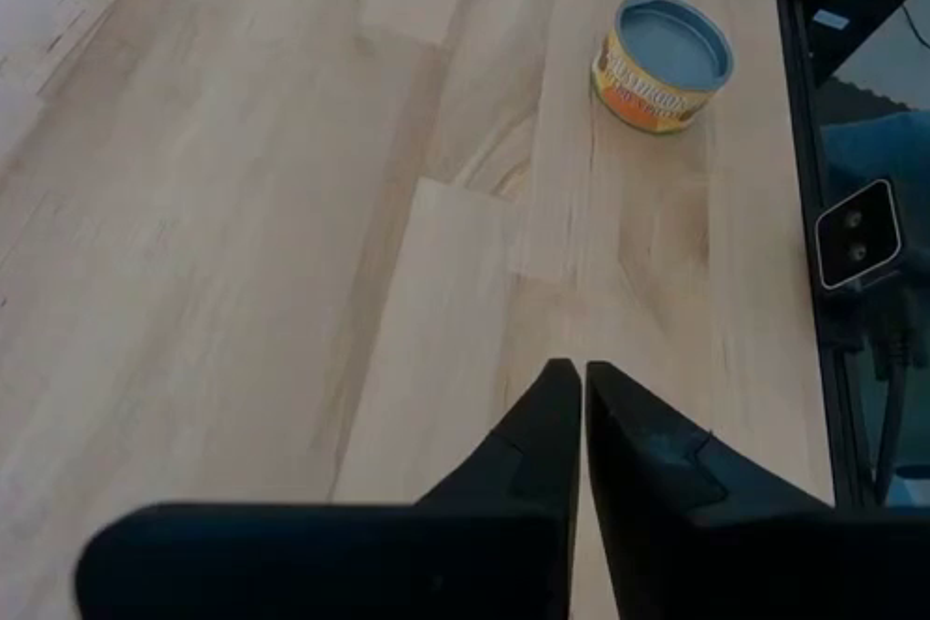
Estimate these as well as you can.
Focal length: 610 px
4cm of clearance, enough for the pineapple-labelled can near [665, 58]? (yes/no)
no
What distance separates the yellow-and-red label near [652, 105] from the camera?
roughly 29.9cm
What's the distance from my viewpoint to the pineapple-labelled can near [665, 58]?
roughly 29.8cm
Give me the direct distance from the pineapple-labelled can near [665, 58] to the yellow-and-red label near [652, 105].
roughly 2.4cm
